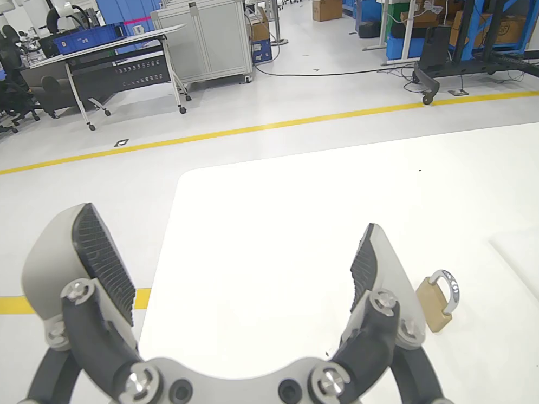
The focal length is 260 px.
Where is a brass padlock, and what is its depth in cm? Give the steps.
Location: (438, 309)
Endpoints: (431, 275), (449, 321)
Apparent size = √((449 − 431)² + (321 − 275)²) = 49 px
Real size ≈ 4.6 cm
Distance from the camera = focal length × real size / apparent size = 260 × 4.6 / 49 = 24.4 cm
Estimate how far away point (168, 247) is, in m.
0.383
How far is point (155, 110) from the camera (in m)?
2.821
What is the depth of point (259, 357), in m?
0.262
